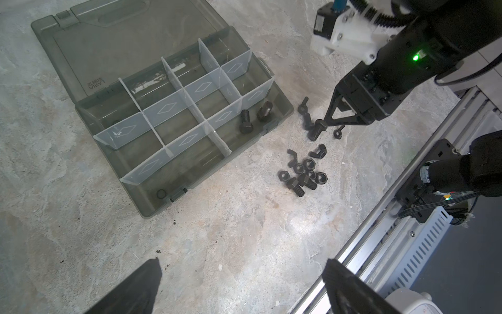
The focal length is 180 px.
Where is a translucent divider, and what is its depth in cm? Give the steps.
Location: (234, 68)
Endpoints: (226, 73), (250, 59)
Span in the image = √((250 - 226)² + (73 - 59)²) = 28 px
Real span ≈ 5.5 cm
Depth = focal length · real span / span in the image = 180 · 5.5 / 28 = 35.4 cm
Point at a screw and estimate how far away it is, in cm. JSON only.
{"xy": [318, 124], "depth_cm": 35.5}
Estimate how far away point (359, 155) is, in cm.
37.3
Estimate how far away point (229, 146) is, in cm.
33.2
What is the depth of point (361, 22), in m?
0.203
